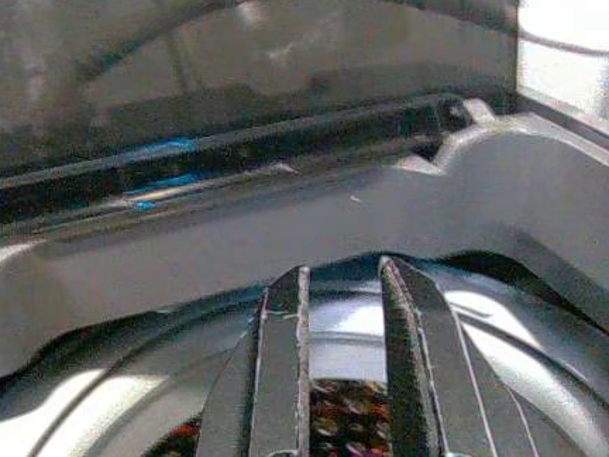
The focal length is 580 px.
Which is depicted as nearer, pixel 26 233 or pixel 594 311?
pixel 26 233

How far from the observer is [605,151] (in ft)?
1.076

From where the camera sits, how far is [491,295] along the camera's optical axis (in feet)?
1.377

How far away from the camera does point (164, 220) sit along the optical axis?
325 millimetres

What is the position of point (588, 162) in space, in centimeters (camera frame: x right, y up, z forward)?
(15.7, 3.7, 32.6)

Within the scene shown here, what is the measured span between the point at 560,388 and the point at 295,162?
0.231 metres

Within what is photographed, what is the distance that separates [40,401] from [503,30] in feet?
1.238

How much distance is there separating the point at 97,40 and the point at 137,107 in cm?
4.3

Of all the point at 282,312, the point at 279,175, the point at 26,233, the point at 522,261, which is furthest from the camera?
the point at 522,261

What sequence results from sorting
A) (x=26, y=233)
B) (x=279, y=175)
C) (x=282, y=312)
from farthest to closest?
(x=279, y=175), (x=26, y=233), (x=282, y=312)

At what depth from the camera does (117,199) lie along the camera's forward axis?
31.6 centimetres

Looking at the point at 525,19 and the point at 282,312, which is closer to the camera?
the point at 282,312

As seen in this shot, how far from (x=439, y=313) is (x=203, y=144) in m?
0.253

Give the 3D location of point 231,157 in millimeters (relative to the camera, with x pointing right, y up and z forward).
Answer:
(-43, 41, 330)

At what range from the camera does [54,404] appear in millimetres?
363

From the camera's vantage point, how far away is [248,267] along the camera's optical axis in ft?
1.200

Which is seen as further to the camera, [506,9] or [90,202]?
[506,9]

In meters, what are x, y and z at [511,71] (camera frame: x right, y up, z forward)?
(0.133, 0.102, 0.377)

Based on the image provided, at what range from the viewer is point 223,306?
1.419ft

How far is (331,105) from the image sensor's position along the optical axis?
36.1cm

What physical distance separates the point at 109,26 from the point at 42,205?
4.03 inches

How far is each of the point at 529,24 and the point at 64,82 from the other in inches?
11.37

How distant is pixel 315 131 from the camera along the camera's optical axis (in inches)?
13.35
